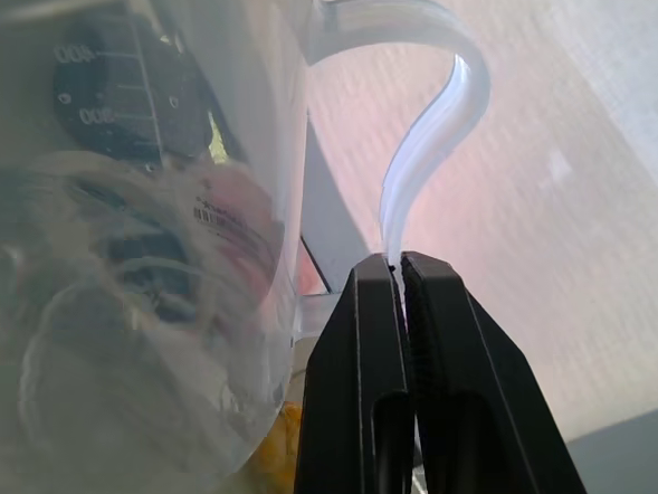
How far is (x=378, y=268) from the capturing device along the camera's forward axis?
85 millimetres

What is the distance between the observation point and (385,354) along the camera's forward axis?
2.61 inches

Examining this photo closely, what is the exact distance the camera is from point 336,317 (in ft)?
0.24

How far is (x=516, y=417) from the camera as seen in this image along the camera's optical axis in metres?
0.06

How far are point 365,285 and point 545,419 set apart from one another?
0.04 metres

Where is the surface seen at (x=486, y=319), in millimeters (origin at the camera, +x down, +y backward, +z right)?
(12, -72, 26)

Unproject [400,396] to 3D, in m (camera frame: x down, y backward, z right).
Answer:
(0.021, -0.062, 0.010)

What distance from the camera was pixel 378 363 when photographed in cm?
6.5

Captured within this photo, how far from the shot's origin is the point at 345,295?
0.254 feet

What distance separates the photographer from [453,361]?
0.06 meters

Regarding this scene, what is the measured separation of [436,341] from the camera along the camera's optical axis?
0.07m

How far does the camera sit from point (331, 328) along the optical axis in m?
0.07

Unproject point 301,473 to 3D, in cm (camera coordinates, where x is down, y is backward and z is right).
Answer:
(2.9, -5.6, -0.3)
